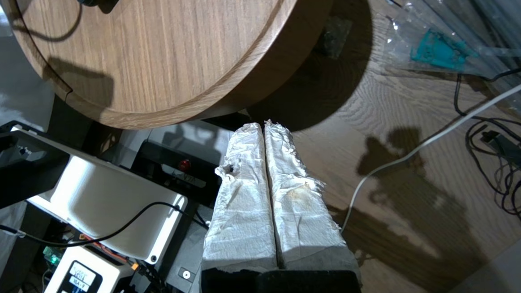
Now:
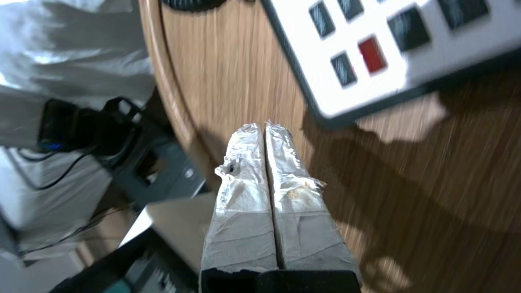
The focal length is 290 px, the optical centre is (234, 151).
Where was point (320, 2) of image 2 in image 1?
out of view
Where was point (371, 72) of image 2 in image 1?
out of view
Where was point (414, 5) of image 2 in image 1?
out of view
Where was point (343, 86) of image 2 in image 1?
out of view
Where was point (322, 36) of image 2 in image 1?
out of view
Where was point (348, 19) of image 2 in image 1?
out of view
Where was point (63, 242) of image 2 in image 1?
out of view
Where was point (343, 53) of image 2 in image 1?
out of view
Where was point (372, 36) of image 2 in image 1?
out of view
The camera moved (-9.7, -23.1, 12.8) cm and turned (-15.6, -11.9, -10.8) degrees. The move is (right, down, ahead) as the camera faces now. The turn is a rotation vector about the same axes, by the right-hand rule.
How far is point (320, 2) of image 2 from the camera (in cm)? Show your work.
Same point in image 1: out of view, so can't triangulate
Depth ≈ 11.2 cm
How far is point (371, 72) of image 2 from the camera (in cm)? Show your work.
Same point in image 1: out of view, so can't triangulate
Depth ≈ 10.8 cm
